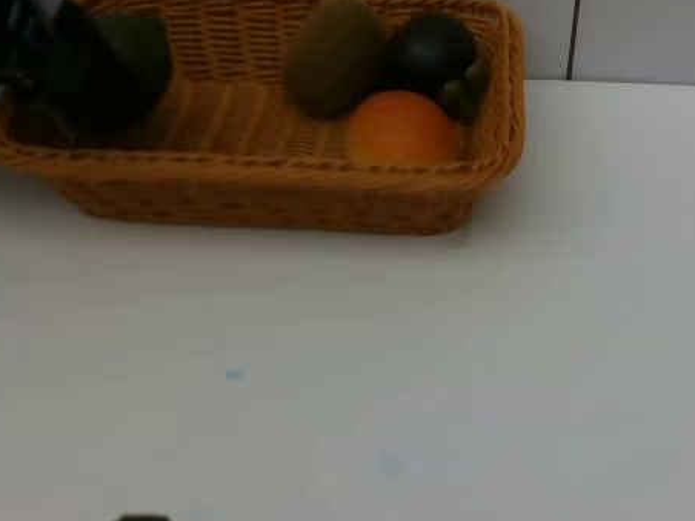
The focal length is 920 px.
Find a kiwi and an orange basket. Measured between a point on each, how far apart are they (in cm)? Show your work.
Kiwi: at (334, 56), depth ≈ 65.3 cm
Orange basket: at (262, 171), depth ≈ 54.7 cm
Offset in the image plane ≈ 10.2 cm
Depth offset = 65.3 − 54.7 = 10.6 cm
Straight-line distance = √(offset in the image plane² + depth offset²) = √(10.2² + 10.6²) = 14.7 cm
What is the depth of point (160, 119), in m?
0.689
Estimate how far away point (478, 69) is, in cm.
65.8
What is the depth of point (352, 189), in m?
0.548
